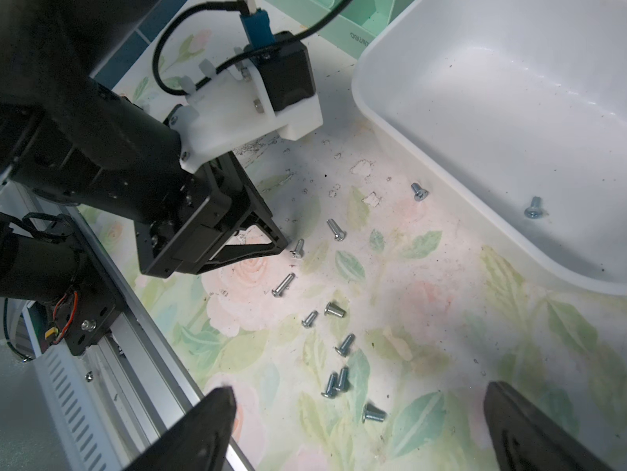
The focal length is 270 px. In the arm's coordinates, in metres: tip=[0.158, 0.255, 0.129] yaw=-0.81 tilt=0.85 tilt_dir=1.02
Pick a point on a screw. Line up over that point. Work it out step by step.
Screw: at (276, 291)
Going straight down, the gripper lands at: (396, 369)
Offset right in the picture ≈ -0.106 m
Offset up in the picture ≈ 0.060 m
Picture right, in the arm's axes = (cos(yaw), sin(yaw)) = (cos(-0.81), sin(-0.81)) = (0.689, -0.724)
Picture up, in the arm's axes = (-sin(yaw), cos(yaw)) = (0.724, 0.689)
Move = offset right × picture right + offset up × picture up = -0.106 × (0.689, -0.724) + 0.060 × (0.724, 0.689) = (-0.030, 0.118) m
Target = tip + move = (0.158, 0.255) + (-0.030, 0.118) = (0.128, 0.373) m
Distance to move = √((-0.030)² + 0.118²) = 0.122 m
Lined up already (within 0.02 m)? 0.122 ≥ 0.02, so no
